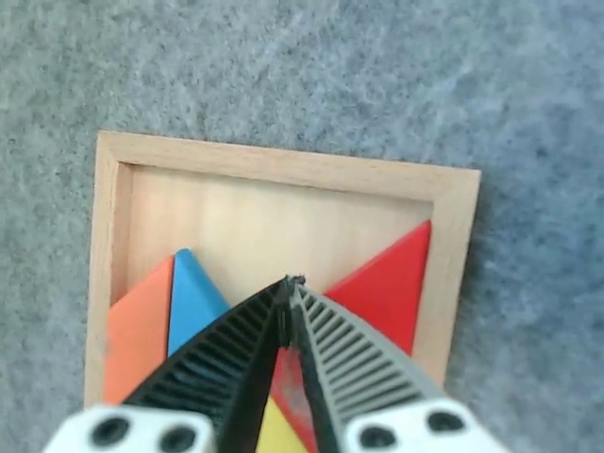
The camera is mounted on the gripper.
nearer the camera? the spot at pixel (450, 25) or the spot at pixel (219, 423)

spot at pixel (219, 423)

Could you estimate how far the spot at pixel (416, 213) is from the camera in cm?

11.7

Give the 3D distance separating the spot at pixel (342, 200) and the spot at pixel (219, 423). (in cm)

7.0

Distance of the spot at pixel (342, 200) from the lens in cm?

12.4

